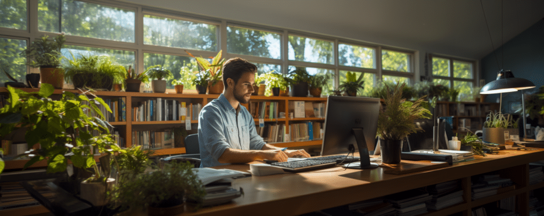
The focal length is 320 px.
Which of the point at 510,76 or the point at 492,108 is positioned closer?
the point at 510,76

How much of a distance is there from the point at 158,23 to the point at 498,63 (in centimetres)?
765

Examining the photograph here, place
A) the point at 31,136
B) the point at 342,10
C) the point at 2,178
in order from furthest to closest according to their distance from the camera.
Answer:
1. the point at 342,10
2. the point at 2,178
3. the point at 31,136

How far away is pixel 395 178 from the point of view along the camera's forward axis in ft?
4.77

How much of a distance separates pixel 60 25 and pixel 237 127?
2.64 metres

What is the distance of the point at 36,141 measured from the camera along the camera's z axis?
1056mm

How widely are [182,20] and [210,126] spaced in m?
2.79

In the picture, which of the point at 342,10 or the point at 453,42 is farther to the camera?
the point at 453,42

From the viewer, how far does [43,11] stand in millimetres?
3477

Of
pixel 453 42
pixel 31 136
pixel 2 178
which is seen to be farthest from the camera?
pixel 453 42

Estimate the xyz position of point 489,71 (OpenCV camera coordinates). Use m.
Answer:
(5.24, -0.87, 7.80)

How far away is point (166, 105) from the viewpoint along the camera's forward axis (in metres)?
3.59

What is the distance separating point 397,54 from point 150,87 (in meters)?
4.93

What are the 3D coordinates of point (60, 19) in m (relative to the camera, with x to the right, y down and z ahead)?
(-2.33, -0.97, 3.57)

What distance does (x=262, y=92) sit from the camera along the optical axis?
4.29 metres

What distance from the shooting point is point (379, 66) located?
6.20 m

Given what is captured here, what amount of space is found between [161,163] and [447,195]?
1.58m

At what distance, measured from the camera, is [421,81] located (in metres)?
6.47

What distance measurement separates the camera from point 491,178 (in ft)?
7.21

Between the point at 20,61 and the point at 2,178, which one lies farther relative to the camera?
the point at 20,61

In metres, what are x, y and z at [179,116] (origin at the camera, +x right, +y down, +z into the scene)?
(-1.04, 0.10, 3.64)

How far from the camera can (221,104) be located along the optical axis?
228 cm

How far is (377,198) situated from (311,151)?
3.27m
